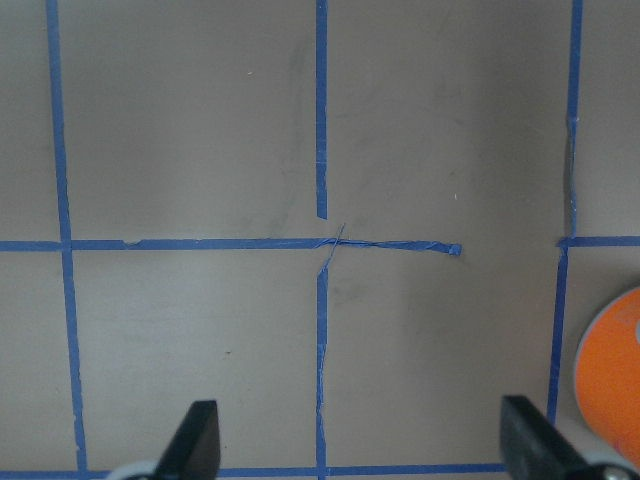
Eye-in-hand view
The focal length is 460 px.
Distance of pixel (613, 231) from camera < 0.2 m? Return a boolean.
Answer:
false
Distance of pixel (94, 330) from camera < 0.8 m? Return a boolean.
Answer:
true
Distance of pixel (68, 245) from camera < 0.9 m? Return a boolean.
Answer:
true
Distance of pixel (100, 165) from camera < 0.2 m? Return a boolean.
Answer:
false
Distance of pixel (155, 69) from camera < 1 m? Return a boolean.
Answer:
true
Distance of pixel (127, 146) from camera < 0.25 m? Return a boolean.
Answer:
false
